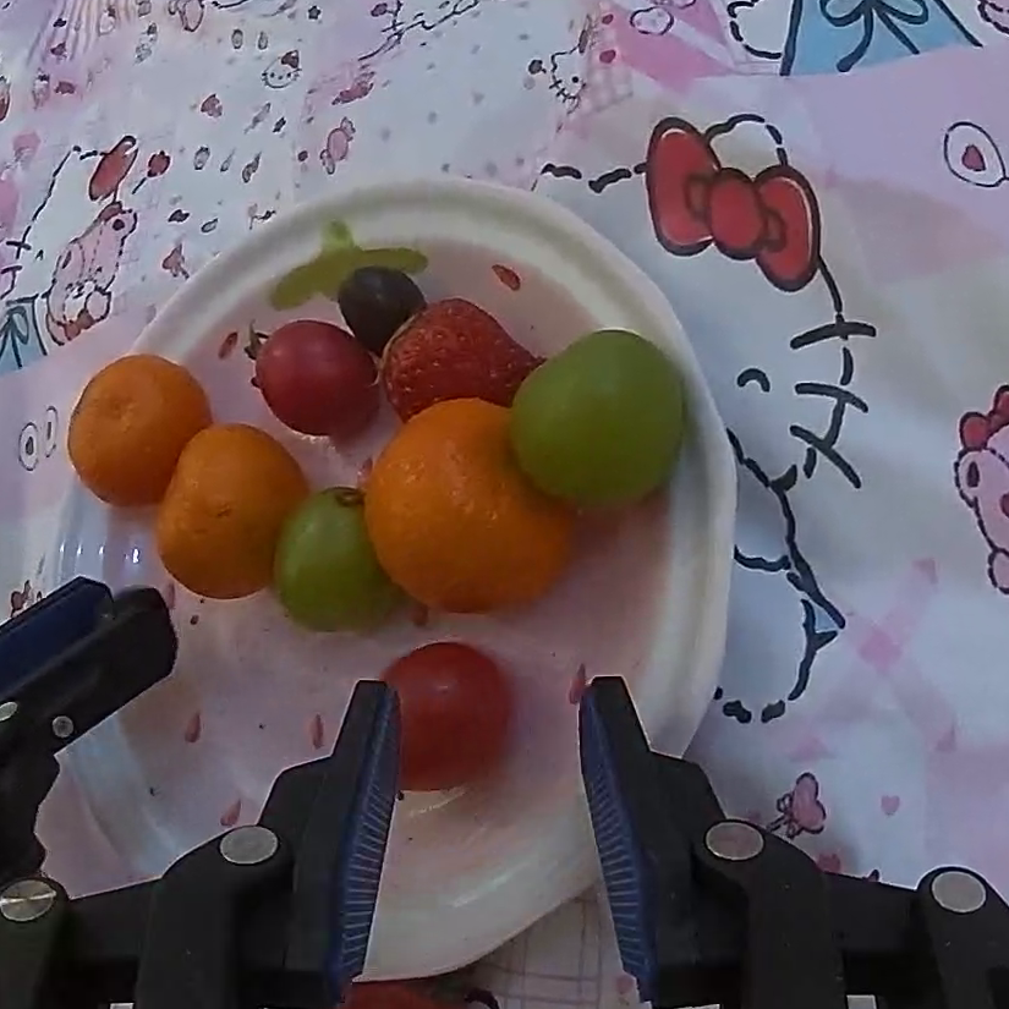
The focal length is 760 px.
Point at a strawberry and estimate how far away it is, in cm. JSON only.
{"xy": [451, 351], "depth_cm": 16.5}
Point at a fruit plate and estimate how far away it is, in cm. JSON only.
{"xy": [486, 854], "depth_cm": 14.6}
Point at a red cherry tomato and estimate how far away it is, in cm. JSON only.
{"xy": [451, 689], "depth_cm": 15.0}
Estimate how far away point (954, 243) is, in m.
0.123
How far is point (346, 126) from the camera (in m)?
0.215
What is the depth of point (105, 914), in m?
0.070
